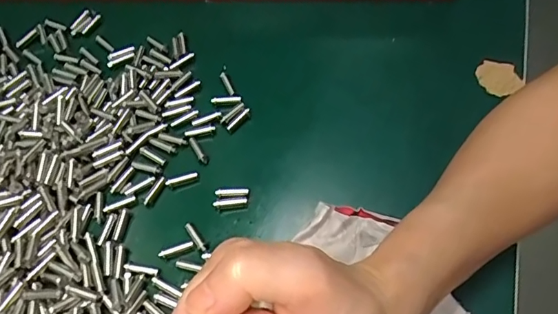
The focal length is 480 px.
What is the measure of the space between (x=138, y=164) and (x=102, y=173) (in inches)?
0.91

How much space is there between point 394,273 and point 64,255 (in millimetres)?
193

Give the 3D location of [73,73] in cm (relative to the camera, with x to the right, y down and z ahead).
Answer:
(-15.3, -6.2, 35.3)

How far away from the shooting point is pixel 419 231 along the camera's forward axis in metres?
0.215

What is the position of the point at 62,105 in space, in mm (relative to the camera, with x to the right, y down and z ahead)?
(-149, -35, 328)

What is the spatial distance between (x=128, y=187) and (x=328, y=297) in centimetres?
18.1

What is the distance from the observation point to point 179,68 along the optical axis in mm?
347

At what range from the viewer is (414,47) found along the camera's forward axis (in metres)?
0.359

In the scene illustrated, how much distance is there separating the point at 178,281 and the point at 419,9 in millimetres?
263

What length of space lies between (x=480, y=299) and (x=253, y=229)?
0.133 metres

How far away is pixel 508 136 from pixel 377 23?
0.451 ft

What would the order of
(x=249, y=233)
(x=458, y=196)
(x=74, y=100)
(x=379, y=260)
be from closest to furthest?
(x=379, y=260), (x=458, y=196), (x=249, y=233), (x=74, y=100)

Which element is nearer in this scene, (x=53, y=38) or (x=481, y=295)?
(x=481, y=295)

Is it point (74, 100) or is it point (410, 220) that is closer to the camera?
point (410, 220)

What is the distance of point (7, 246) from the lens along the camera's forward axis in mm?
280

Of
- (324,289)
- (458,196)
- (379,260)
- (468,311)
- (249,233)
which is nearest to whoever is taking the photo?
(324,289)

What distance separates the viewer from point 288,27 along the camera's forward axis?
14.56 inches

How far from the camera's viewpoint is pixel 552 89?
0.870 feet

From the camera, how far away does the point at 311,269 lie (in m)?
0.168

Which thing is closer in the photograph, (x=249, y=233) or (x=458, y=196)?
(x=458, y=196)

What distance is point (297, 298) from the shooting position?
168 mm

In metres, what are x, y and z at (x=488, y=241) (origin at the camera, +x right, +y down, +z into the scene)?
(0.102, 0.041, 0.232)

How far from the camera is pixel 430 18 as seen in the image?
1.282ft
